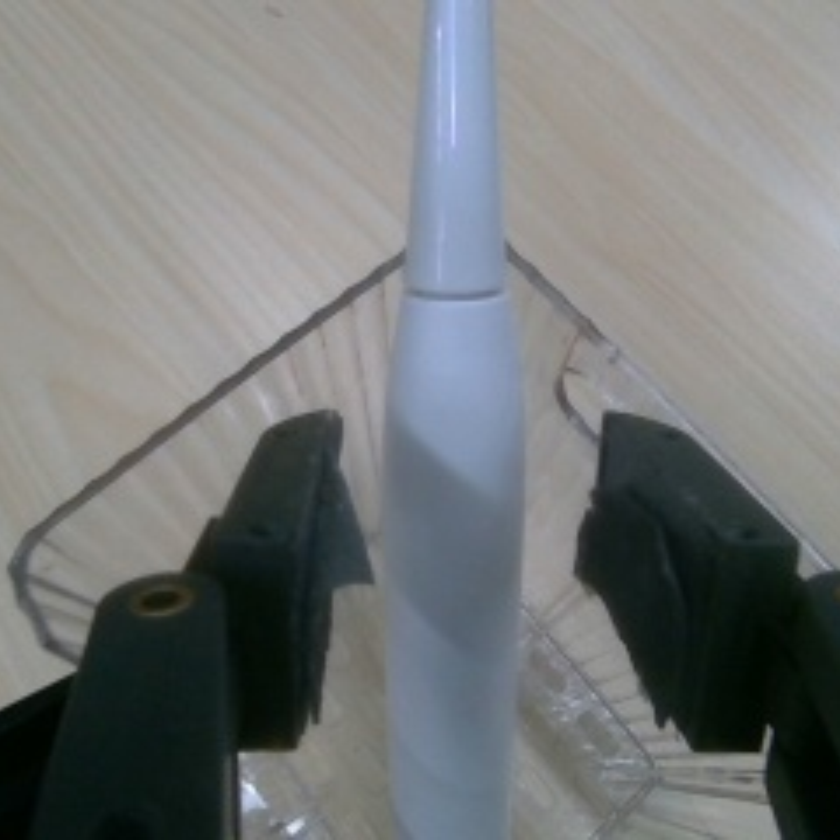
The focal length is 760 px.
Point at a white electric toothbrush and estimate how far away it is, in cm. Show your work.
Position in the image: (453, 526)
Endpoints: (386, 420), (523, 420)
Size in the image = 523 - 386 = 137 px
Actual size: about 1.7 cm
Distance from the camera = focal length * actual size / size in the image = 760 * 1.7 / 137 = 9.4 cm
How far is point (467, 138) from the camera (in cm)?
8.7
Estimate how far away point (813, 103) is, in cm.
28.6
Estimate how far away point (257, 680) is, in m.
0.07
